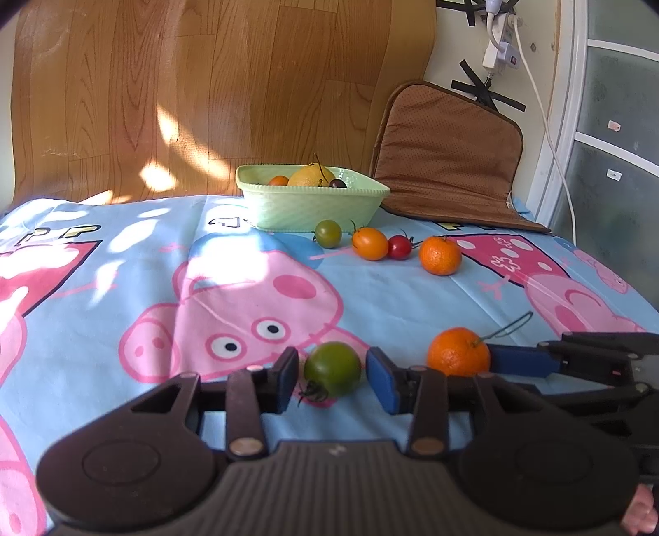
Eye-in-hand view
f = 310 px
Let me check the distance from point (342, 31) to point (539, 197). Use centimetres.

63.1

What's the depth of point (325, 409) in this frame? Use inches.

5.8

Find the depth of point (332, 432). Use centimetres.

13.7

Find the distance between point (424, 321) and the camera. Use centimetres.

22.2

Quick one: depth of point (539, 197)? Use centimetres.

66.4

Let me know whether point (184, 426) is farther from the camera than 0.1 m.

No

